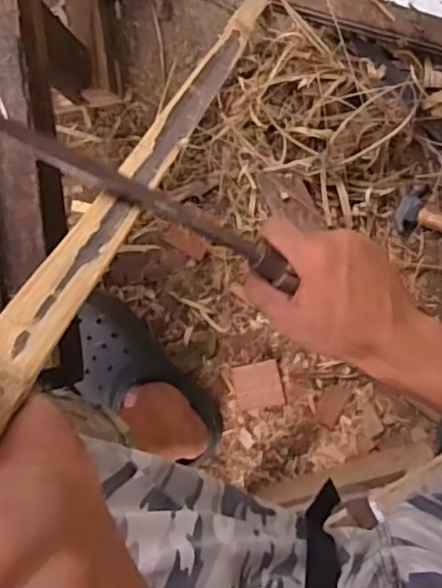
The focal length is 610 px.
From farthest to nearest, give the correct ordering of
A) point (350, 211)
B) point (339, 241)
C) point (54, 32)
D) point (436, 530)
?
point (350, 211) > point (54, 32) > point (436, 530) > point (339, 241)

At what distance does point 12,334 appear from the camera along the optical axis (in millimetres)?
280

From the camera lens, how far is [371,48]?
79.4 centimetres

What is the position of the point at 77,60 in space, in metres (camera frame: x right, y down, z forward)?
(-0.180, -0.299, 0.760)

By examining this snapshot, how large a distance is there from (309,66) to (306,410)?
46.9 centimetres

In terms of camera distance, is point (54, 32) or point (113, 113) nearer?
point (54, 32)

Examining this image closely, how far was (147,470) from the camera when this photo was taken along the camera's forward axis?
0.512 metres

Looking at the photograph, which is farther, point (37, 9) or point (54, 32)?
point (54, 32)

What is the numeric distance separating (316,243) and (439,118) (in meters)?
0.475

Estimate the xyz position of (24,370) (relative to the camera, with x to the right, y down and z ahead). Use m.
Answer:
(-0.081, 0.030, 0.270)

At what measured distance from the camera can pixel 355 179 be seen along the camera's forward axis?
0.809 m

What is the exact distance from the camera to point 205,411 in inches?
34.41

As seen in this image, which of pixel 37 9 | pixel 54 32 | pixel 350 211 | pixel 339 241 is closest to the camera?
pixel 339 241

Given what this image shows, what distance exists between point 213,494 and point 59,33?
1.796 ft

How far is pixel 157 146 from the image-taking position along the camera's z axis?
1.468 ft

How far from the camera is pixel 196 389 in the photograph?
0.884 m

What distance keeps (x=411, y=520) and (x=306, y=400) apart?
0.354 metres

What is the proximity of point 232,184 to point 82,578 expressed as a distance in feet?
2.173

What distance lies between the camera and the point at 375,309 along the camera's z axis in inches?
15.51

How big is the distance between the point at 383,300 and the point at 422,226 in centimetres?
45.5

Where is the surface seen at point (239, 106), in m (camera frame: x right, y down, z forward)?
(0.028, -0.269, 0.844)

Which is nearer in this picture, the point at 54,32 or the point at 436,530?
the point at 436,530

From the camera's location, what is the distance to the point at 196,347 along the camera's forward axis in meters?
0.878
